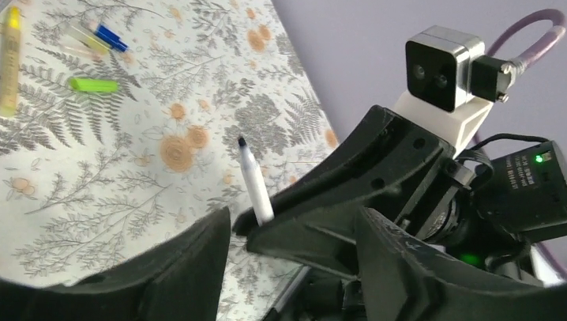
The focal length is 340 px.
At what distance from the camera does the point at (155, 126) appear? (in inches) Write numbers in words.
sixteen inches
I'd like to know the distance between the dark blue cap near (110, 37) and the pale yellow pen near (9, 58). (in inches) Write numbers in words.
four inches
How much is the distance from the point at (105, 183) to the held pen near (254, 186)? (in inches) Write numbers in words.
nine inches
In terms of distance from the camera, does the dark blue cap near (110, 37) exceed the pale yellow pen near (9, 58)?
yes
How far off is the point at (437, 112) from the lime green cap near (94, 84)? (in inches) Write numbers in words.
thirteen inches
